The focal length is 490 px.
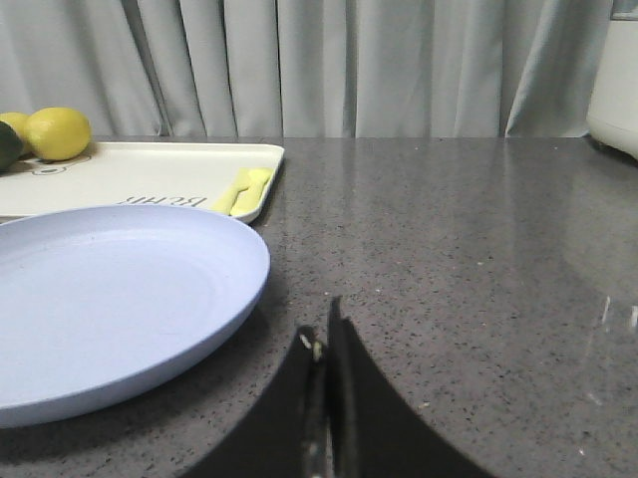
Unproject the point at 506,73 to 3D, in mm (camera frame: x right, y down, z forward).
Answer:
(273, -221, 707)

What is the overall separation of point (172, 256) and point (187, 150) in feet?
1.058

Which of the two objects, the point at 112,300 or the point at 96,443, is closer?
the point at 96,443

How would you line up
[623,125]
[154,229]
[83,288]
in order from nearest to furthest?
[83,288], [154,229], [623,125]

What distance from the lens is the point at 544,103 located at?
2.369ft

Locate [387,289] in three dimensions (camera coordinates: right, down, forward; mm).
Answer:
(48, 41, 329)

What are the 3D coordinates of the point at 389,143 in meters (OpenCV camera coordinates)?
(0.107, -0.122, 0.714)

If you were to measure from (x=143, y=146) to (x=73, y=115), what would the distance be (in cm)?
8.9

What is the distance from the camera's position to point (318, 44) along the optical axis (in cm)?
71.7

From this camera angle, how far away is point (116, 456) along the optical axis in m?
0.206

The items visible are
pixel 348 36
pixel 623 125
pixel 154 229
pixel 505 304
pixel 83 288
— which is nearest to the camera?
pixel 505 304

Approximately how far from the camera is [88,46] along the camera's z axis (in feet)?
2.381

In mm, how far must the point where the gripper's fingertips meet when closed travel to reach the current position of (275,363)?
151

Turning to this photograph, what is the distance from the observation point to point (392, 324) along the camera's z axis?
292 millimetres

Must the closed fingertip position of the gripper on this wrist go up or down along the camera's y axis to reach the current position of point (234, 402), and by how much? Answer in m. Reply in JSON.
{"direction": "down", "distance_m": 0.051}

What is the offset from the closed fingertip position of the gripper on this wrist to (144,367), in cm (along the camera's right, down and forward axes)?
(-7.5, 2.7, 9.1)

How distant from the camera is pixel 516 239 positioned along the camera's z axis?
40.1 centimetres

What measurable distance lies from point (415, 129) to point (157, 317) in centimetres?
54.5

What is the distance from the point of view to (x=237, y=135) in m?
0.771

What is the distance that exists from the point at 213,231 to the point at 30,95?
1.842 feet

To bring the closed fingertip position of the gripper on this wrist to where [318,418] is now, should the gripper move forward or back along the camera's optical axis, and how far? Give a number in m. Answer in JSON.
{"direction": "back", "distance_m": 0.036}

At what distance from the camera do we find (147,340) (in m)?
0.277

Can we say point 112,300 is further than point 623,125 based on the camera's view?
No

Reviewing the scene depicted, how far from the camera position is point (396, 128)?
0.742m

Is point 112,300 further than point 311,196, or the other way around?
point 311,196

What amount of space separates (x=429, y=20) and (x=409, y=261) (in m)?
0.450
